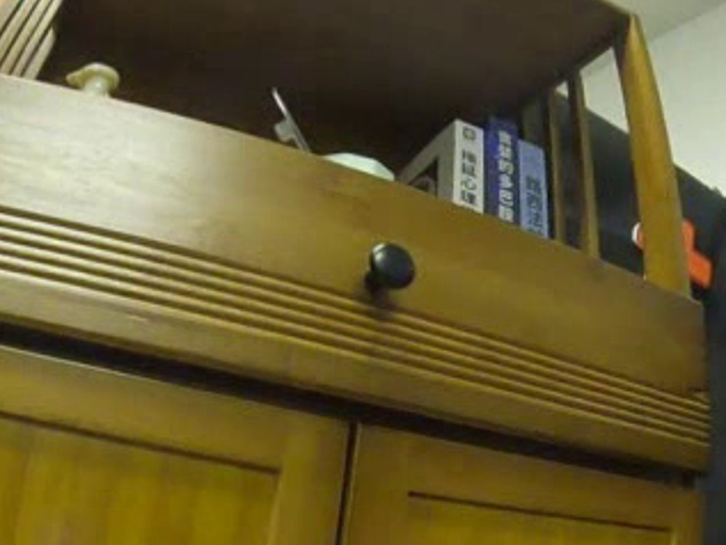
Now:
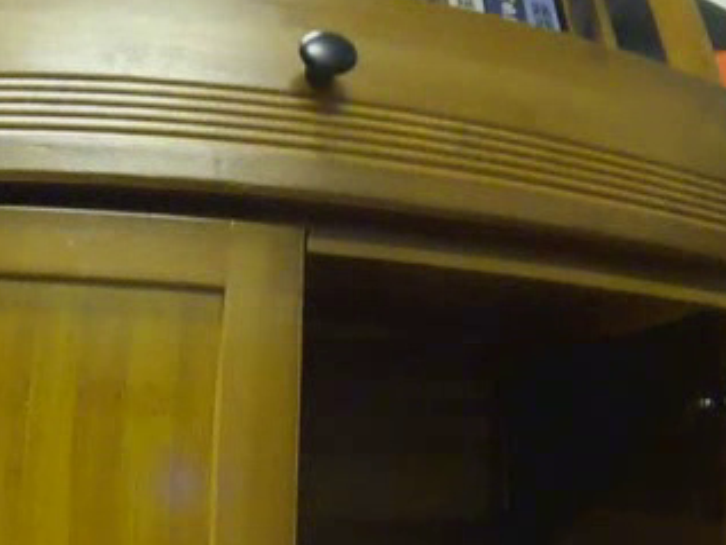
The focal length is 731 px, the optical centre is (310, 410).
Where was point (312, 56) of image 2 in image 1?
[376, 264]
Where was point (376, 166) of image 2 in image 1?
[412, 373]
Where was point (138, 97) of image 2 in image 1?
[220, 279]
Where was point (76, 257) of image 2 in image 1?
[158, 425]
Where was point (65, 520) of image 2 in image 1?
out of view
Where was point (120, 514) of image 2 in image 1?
out of view
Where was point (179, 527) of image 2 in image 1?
out of view
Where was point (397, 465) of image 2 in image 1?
out of view
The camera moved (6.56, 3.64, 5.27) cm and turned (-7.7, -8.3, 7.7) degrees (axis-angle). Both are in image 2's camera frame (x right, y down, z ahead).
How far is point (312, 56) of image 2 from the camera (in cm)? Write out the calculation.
In image 1: (376, 264)
Lens distortion: too large to triangulate
Estimated depth ≈ 27.1 cm
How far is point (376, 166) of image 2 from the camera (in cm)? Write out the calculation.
In image 1: (412, 373)
Lens distortion: too large to triangulate
Estimated depth ≈ 28.2 cm
